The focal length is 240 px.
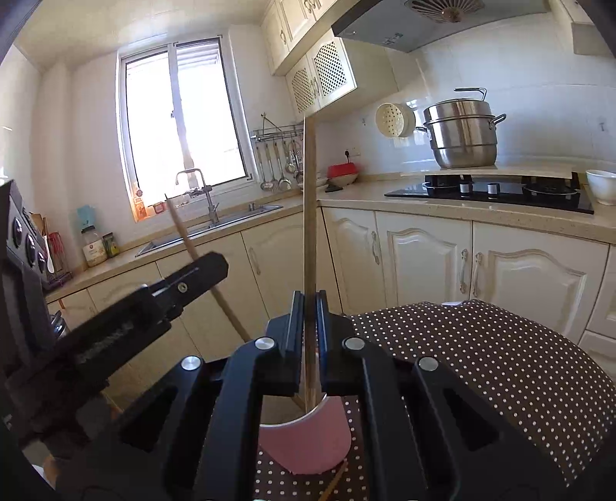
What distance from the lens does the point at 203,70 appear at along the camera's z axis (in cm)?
139.3

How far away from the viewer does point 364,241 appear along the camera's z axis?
0.999 metres

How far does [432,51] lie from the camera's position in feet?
2.673

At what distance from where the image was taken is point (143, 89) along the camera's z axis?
1.198 m

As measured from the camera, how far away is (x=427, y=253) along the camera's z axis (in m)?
0.704

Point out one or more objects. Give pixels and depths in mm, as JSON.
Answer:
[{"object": "dotted cloth", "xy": [481, 354], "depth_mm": 210}]

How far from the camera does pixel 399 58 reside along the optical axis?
39.86 inches

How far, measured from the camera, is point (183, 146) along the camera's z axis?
1.412m

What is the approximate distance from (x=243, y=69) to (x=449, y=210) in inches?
67.87

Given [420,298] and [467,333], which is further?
[420,298]

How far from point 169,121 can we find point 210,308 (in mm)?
1327

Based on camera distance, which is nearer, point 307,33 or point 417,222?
point 417,222

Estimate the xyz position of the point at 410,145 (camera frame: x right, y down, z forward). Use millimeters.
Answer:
(602, -546, 1251)

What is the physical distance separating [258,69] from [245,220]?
1.275 m

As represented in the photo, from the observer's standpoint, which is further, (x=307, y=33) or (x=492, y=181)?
(x=307, y=33)

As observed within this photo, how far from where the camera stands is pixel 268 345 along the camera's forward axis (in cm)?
7.8

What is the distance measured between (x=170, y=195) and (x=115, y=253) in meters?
0.562

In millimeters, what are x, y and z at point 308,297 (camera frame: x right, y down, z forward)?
(0, 30, 118)
